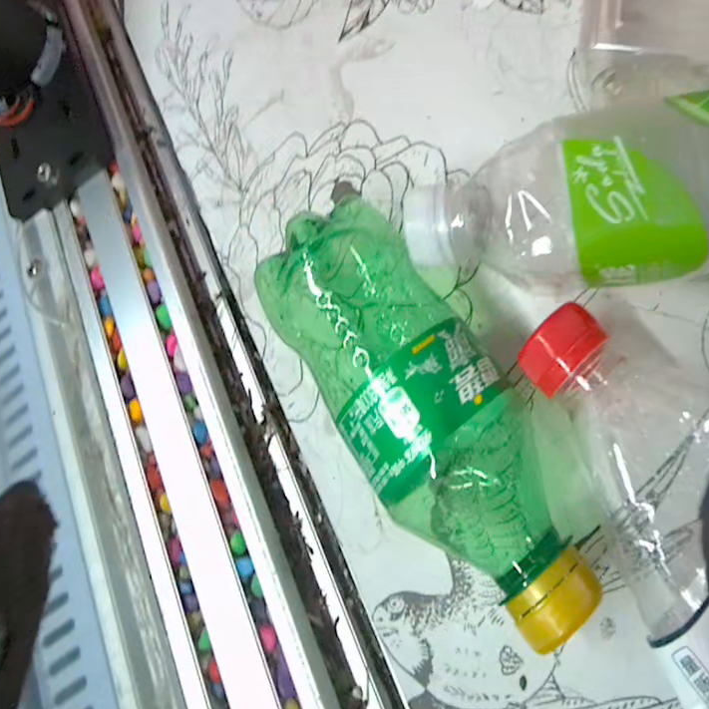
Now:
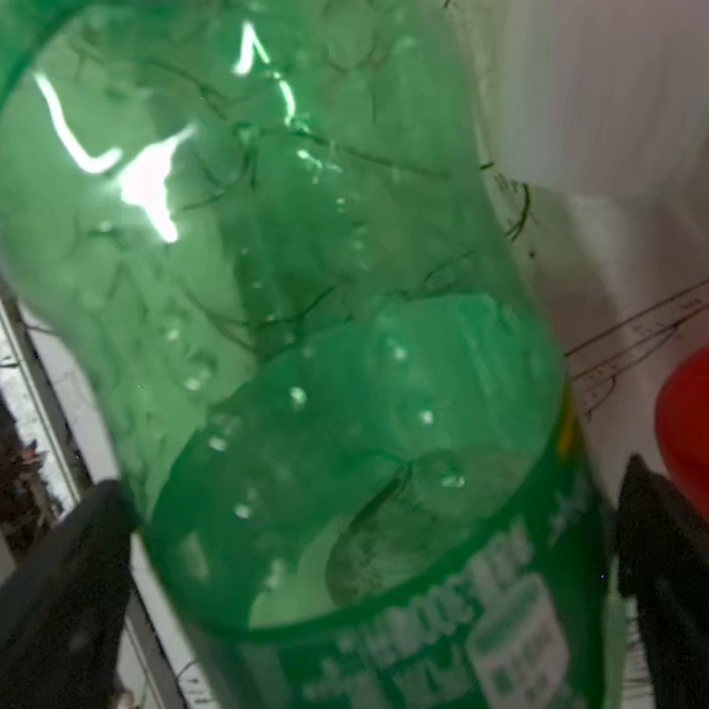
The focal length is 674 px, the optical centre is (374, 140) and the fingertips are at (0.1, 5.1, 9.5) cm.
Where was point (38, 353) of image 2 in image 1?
[296, 460]
